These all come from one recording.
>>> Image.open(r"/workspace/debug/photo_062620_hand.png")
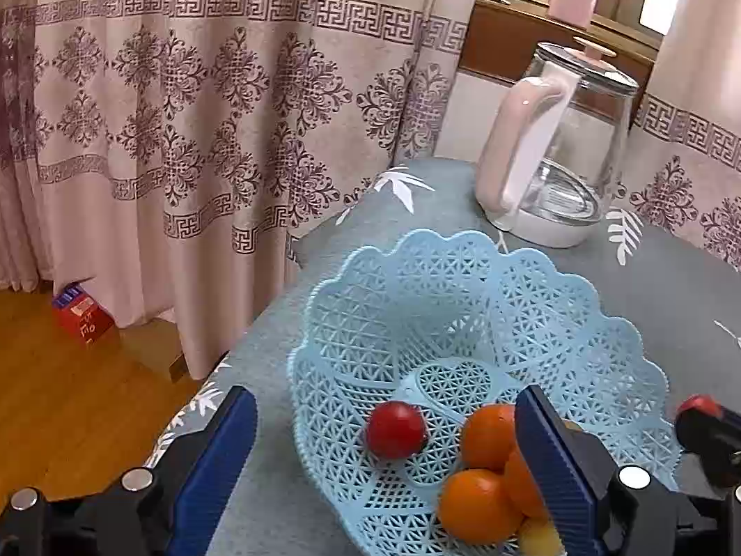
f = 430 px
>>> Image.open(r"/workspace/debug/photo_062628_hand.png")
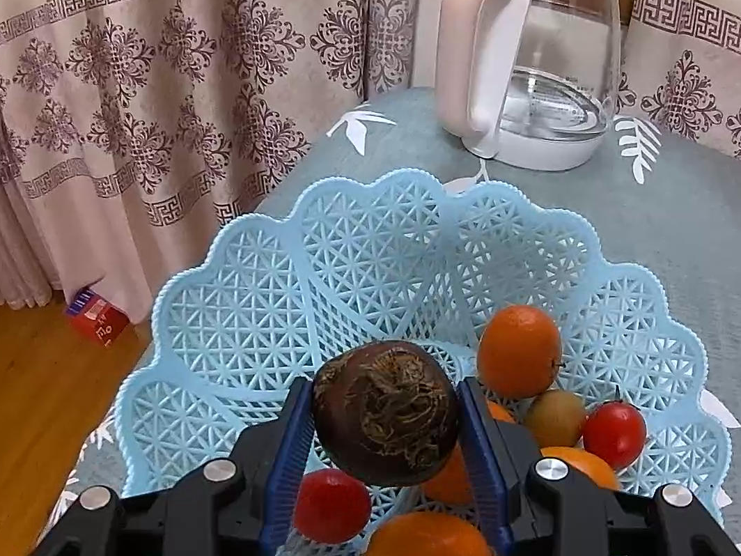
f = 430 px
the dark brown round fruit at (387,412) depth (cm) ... 10
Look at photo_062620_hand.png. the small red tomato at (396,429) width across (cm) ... 3
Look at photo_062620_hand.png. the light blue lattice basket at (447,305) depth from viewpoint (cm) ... 27
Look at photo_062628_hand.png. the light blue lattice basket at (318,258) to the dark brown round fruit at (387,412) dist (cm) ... 10
